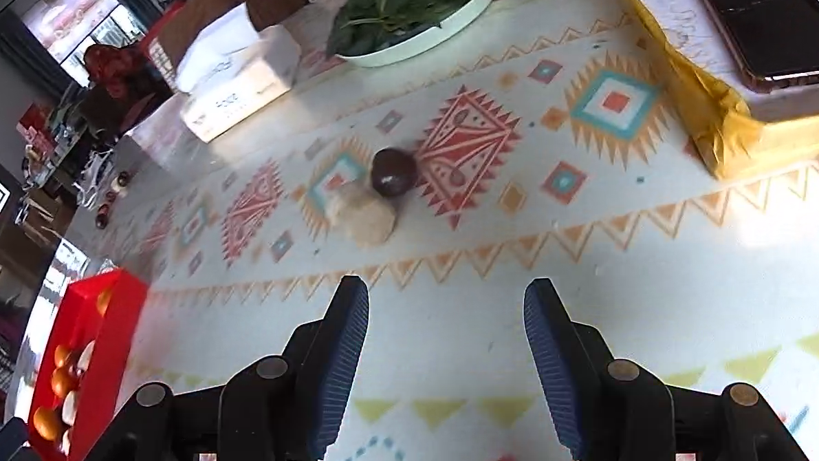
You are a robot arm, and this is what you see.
The camera sees the yellow box at pixel x=738, y=145 at a depth of 128mm.
The dark round fruit at pixel x=394, y=173 is roughly 26mm across.
